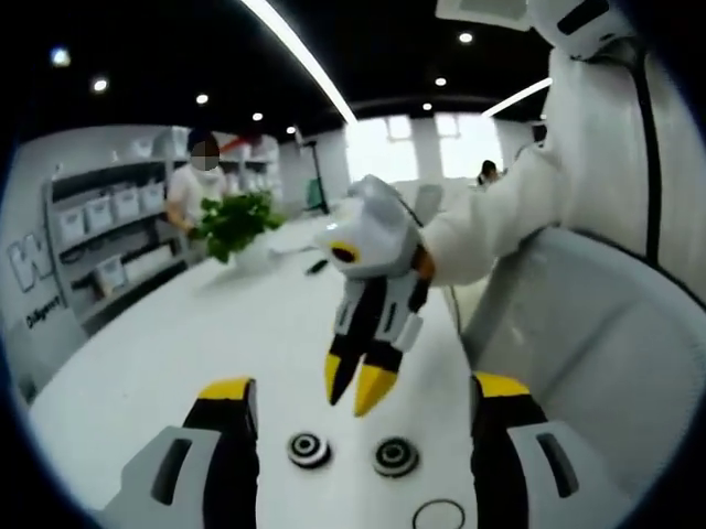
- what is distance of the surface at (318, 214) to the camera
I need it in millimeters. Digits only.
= 2108
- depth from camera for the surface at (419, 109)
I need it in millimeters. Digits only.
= 4197
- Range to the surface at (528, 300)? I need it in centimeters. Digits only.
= 22.5
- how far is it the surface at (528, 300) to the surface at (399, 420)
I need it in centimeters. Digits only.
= 20.4
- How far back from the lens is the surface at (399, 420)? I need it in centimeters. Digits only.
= 21.4
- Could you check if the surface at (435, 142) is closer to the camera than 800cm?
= Yes.
